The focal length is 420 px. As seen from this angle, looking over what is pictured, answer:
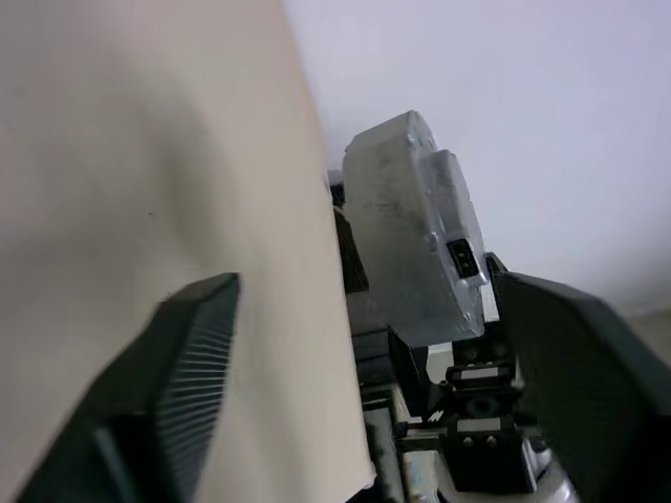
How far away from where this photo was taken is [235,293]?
0.101 m

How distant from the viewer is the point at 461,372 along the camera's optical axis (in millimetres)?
203

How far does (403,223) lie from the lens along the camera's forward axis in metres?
0.107

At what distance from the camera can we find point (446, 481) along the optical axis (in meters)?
0.198

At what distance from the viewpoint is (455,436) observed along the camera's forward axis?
184 millimetres

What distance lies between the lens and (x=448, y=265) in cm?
10.9

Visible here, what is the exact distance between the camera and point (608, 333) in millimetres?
66

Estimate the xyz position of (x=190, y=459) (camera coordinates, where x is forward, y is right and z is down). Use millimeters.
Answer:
(66, -23, 34)

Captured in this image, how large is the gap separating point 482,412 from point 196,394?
0.152 meters

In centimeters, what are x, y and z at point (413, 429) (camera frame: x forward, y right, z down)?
(19.6, 3.7, 8.4)

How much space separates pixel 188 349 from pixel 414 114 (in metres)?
0.093

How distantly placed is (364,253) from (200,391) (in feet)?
0.185

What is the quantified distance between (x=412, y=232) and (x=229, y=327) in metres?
0.051

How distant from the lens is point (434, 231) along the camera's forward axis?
105mm

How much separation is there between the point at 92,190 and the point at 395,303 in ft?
0.405

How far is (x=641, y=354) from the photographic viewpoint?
0.063m

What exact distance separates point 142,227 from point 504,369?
0.178 m

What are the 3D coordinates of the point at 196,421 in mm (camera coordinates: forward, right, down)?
(68, -23, 28)
